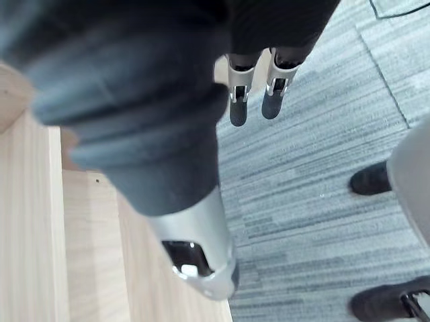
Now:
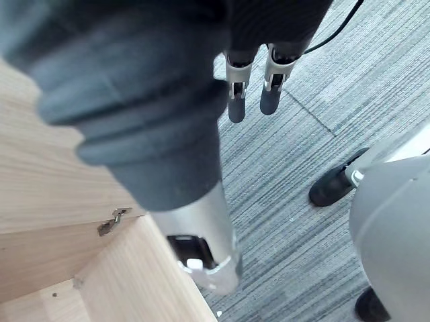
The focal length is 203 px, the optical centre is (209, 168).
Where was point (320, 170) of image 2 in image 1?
[373, 158]
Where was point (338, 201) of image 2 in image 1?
[379, 194]
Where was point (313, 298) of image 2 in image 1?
[311, 270]
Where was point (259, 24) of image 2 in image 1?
on the gripper
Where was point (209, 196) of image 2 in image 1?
on the gripper
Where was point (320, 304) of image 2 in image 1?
[315, 277]
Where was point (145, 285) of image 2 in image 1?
hidden
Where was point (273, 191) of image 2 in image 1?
[314, 163]
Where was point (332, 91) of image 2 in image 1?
[426, 80]
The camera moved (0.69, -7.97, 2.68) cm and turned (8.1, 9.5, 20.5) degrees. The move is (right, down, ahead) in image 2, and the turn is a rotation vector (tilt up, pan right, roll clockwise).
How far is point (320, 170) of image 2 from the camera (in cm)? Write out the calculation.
In image 1: (373, 158)
Lens distortion: small
With the camera's turn undone = (373, 158) rotated by (-8.1, -9.5, -20.5) degrees = (315, 141)
Parallax in y = 141 - 170 = -29 px
Pixels from centre = 141 - 168 = -27 px
Depth = (focal length * move down - pixels from centre * move ahead) / parallax = (203 * (-7.97) - (-27) * 2.68) / (-29) = (-1617.91 - (-72.36)) / (-29) = -1545.55 / (-29) = 53.3 cm
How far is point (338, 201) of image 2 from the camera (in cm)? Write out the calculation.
In image 1: (379, 194)
Lens distortion: small
With the camera's turn undone = (379, 194) rotated by (-8.1, -9.5, -20.5) degrees = (333, 169)
Parallax in y = 169 - 201 = -32 px
Pixels from centre = 169 - 168 = 1 px
Depth = (focal length * move down - pixels from centre * move ahead) / parallax = (203 * (-7.97) - 1 * 2.68) / (-32) = (-1617.91 - 2.68) / (-32) = -1620.59 / (-32) = 50.6 cm
